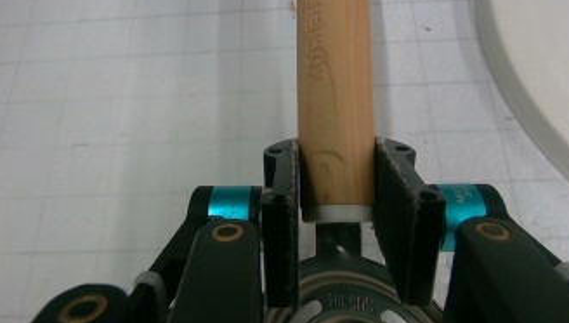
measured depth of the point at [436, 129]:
5.3 inches
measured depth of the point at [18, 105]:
6.1 inches
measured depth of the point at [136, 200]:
5.3 inches
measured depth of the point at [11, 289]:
5.1 inches
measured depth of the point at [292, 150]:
3.5 inches
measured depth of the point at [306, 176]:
3.5 inches
